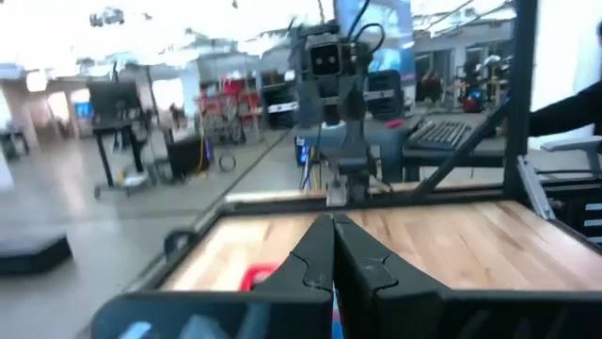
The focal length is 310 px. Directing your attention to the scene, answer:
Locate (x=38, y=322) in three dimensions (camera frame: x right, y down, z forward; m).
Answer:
(-1.542, 0.873, 1.753)

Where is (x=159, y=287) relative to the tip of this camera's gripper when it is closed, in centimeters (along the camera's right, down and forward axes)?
(-26.0, 18.1, 41.5)

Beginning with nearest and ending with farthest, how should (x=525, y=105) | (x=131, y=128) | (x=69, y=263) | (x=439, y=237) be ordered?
(x=439, y=237), (x=525, y=105), (x=69, y=263), (x=131, y=128)

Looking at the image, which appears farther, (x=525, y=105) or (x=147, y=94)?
(x=147, y=94)

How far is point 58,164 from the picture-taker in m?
4.656

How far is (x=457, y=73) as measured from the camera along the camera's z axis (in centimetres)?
375.7

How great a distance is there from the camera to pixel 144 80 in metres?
4.361

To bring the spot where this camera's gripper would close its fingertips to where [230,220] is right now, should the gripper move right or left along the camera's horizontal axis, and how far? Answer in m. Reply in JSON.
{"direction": "left", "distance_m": 0.195}

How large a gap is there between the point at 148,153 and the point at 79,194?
3.337 feet

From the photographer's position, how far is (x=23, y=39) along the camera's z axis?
160.55 inches

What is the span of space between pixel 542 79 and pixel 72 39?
5898 mm

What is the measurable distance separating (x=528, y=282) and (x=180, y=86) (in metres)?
4.755

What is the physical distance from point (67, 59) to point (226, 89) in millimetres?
2208

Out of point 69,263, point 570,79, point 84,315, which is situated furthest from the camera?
point 570,79

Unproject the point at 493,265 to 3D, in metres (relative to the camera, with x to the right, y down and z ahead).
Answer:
(0.305, 0.149, 0.485)

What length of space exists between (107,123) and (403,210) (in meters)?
3.770

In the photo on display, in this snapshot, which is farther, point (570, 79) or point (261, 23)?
point (261, 23)

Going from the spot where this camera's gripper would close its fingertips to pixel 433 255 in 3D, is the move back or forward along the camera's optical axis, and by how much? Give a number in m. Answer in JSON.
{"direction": "forward", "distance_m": 0.420}

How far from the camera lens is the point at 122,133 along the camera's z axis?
381.6 centimetres

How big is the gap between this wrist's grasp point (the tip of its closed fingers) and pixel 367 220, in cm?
60.2

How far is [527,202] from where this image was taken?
67.7 centimetres

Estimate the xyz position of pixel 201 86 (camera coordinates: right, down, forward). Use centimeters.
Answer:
(-150.4, -126.8, 448.6)

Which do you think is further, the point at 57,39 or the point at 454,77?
the point at 57,39

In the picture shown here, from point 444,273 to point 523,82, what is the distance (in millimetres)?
454

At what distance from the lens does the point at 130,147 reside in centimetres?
399.4

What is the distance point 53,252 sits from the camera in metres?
2.397

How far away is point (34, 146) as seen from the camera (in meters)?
4.515
